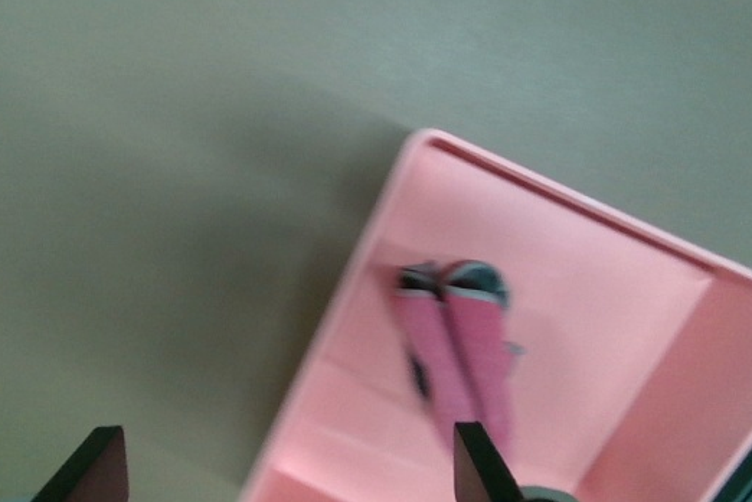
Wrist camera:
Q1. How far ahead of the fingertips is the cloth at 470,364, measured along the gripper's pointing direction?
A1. Around 21 centimetres forward.

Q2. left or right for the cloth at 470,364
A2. Right, no doubt.

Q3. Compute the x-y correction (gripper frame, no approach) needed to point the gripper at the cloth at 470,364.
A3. The gripper should go 11 centimetres right and 6 centimetres down.

